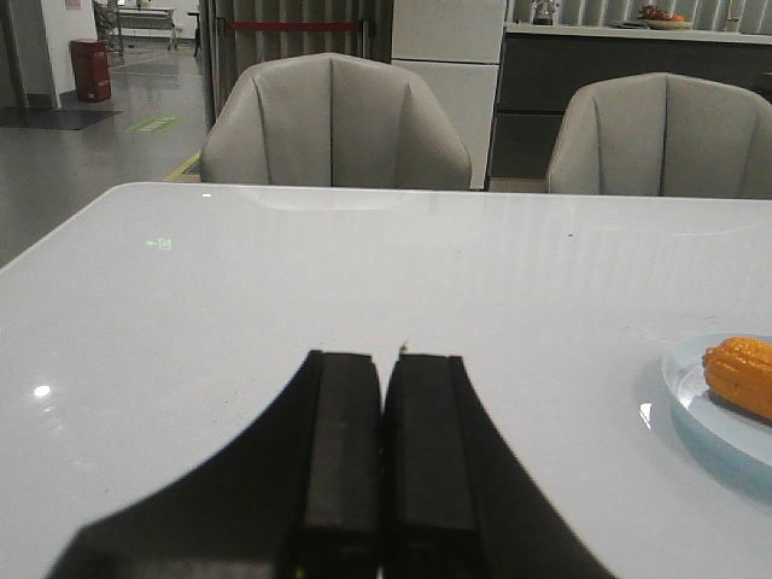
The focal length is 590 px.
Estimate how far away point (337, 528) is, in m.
0.073
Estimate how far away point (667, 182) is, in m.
1.101
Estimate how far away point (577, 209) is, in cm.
85.5
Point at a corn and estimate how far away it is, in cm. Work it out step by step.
Location: (738, 367)
Endpoints: (737, 337), (737, 404)
Apparent span = 404 - 337 = 67 px
Real span: about 4.9 cm
Distance = focal length * real span / apparent span = 590 * 4.9 / 67 = 43.1 cm
